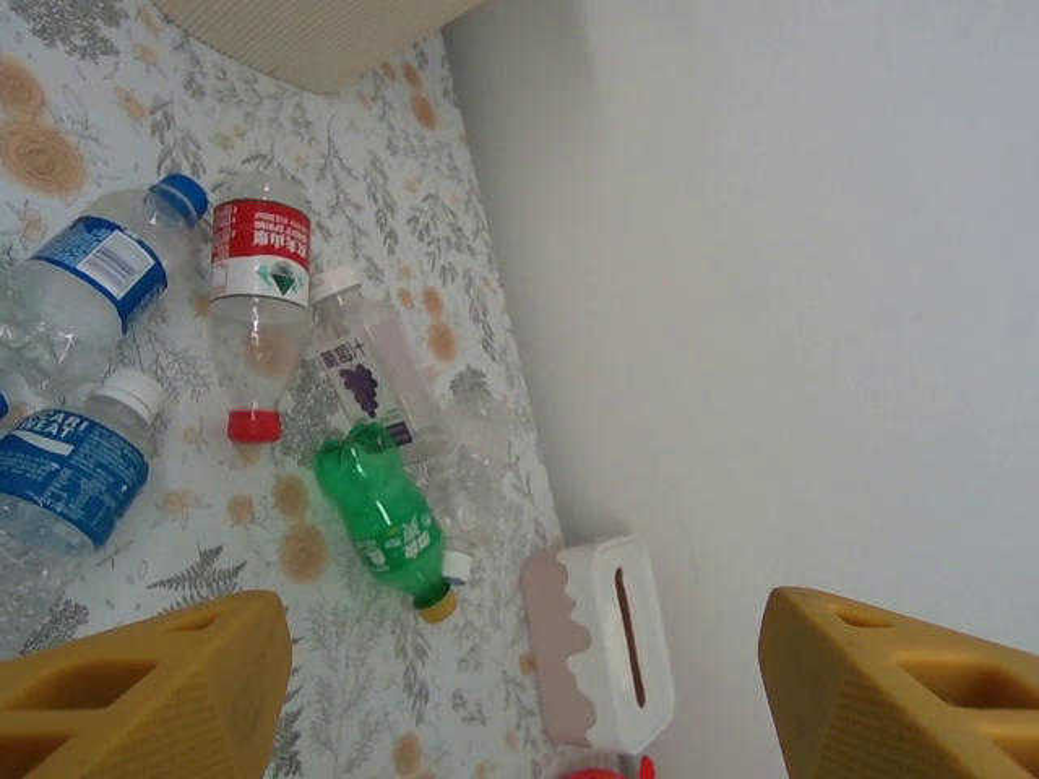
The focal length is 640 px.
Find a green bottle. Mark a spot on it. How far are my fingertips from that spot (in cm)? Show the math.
Where the fingertips would meet: at (525, 621), depth ≈ 9.4 cm
Green bottle: at (395, 531), depth ≈ 44.9 cm
Forward = object depth − fingertip depth = 44.9 − 9.4 = 35.5 cm
Right of the fingertips ≈ -8.9 cm
Down from the fingertips ≈ 6.7 cm
Distance = √(forward² + right² + down²) = √(35.5² + (-8.9)² + 6.7²) = 37.2 cm
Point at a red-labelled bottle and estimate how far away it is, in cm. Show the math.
Position in the image: (262, 223)
Edges: (258, 174), (258, 442)
Span in the image = 442 − 174 = 268 px
True span ≈ 17.7 cm
Distance from the camera = focal length × true span / span in the image = 640 × 17.7 / 268 = 42.3 cm
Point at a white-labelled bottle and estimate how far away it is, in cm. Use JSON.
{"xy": [70, 301], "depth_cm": 31.5}
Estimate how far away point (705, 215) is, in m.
0.660
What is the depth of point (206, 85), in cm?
47.3
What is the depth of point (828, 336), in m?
0.605
